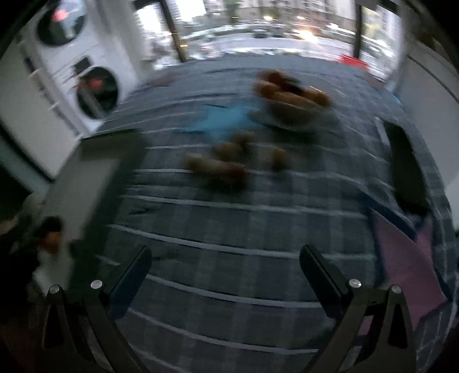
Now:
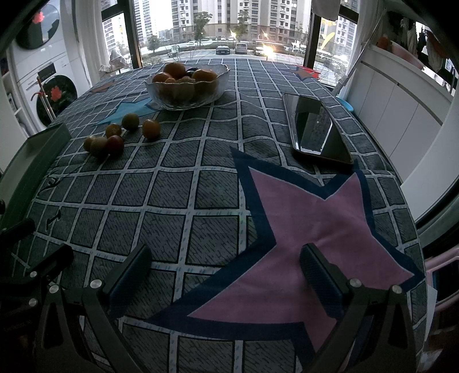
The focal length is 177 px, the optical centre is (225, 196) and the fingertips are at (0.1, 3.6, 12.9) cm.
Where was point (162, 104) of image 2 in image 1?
[273, 120]
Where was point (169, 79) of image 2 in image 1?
[280, 95]
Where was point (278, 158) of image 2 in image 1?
[389, 203]
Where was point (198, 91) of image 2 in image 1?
[313, 114]
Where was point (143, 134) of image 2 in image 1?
[269, 162]
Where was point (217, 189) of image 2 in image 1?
[352, 234]
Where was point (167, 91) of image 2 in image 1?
[282, 110]
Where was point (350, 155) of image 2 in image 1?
[427, 195]
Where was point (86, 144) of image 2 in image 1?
[189, 164]
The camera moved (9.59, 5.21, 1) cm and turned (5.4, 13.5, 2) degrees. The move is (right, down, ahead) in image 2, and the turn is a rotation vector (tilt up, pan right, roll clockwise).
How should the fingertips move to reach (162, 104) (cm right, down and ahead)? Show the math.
Same point in image 1: (273, 120)
Lens distortion: too large to triangulate
Estimated depth: about 21.2 cm
Right of the camera: about -8.8 cm
Down from the camera: about -12.9 cm
Offset = (right, down, depth) - fingertips = (-8.8, -12.9, 21.2) - (0.1, 3.6, 12.9) = (-8.9, -16.5, 8.3) cm
Between the fingers? no
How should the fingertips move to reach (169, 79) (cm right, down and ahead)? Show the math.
Same point in image 1: (280, 95)
Lens distortion: too large to triangulate
Estimated depth: about 19.1 cm
Right of the camera: about -7.5 cm
Down from the camera: about -15.7 cm
Offset = (right, down, depth) - fingertips = (-7.5, -15.7, 19.1) - (0.1, 3.6, 12.9) = (-7.6, -19.3, 6.2) cm
Between the fingers? no
